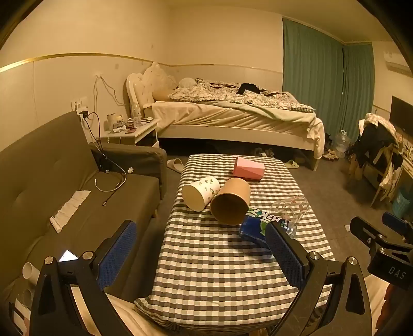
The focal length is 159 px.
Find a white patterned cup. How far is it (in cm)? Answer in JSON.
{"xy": [201, 193], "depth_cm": 35.3}
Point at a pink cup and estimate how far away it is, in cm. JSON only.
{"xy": [249, 168], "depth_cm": 47.9}
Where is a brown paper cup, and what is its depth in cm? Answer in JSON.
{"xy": [230, 201], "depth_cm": 38.5}
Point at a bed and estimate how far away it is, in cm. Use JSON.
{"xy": [232, 114], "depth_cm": 139.8}
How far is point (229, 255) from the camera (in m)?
0.28
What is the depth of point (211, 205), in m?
0.35
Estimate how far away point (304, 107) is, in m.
1.26
